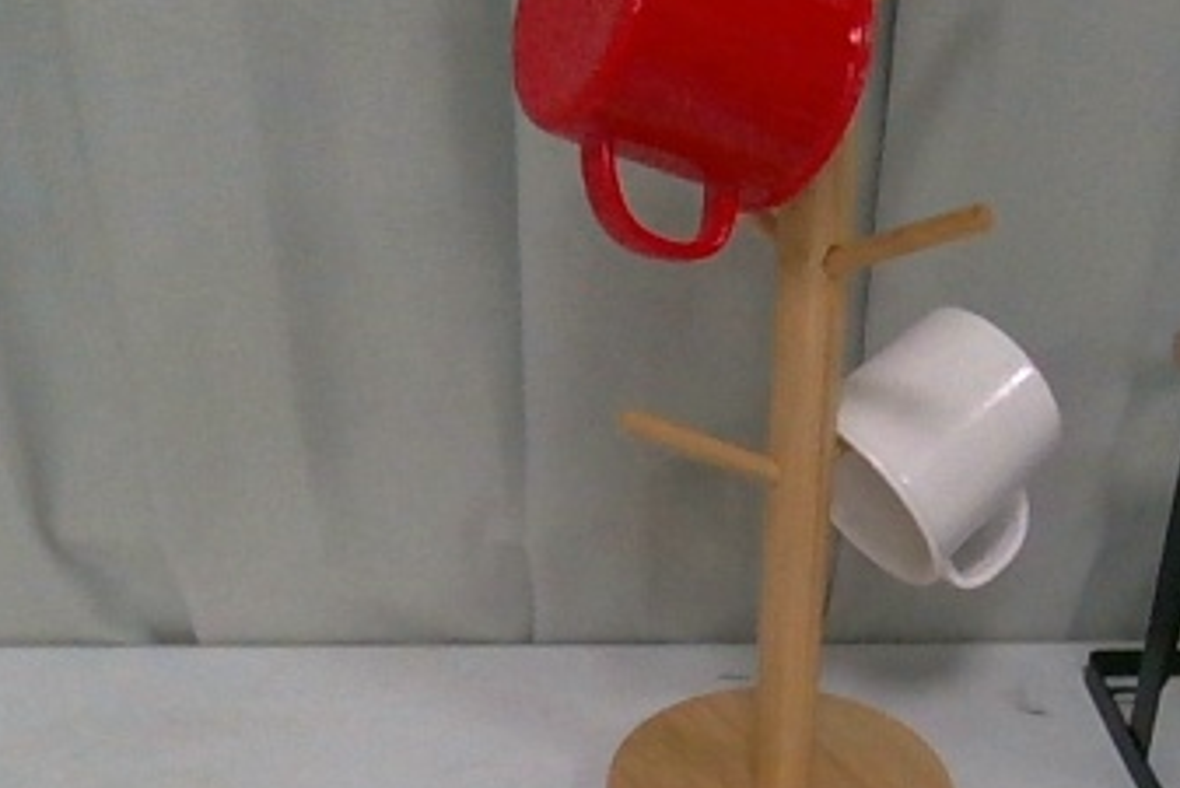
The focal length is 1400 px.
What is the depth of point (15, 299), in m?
0.50
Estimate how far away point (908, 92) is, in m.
0.46
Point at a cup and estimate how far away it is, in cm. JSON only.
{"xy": [950, 415], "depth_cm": 43.7}
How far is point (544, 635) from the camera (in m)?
0.60
